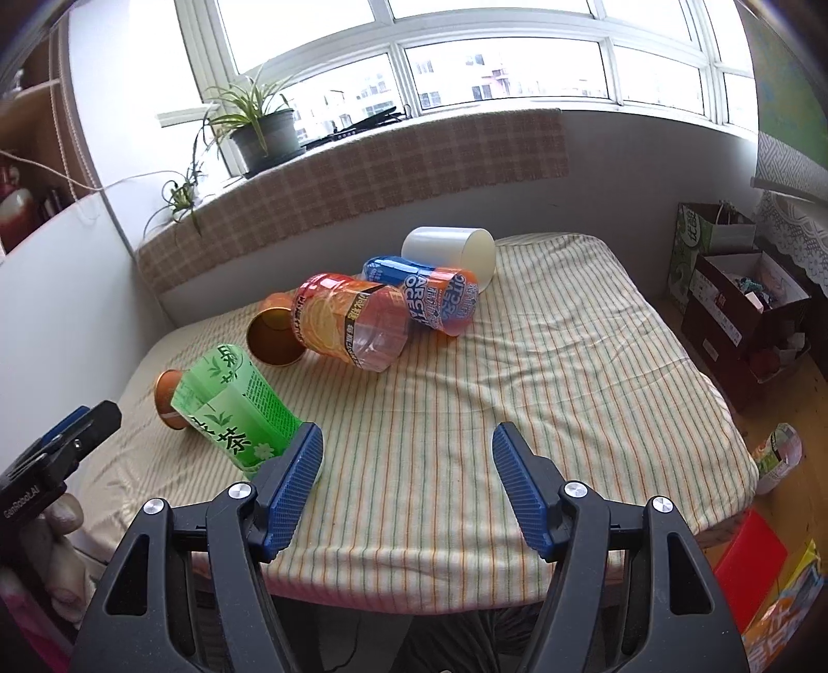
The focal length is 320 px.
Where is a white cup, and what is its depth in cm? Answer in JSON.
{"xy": [435, 246], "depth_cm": 33.4}
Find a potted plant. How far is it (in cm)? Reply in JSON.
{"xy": [260, 134], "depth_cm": 43.9}
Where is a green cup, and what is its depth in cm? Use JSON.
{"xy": [225, 398], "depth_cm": 15.7}
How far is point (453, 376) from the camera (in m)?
0.281
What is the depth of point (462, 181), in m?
0.480
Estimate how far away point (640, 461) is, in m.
0.168
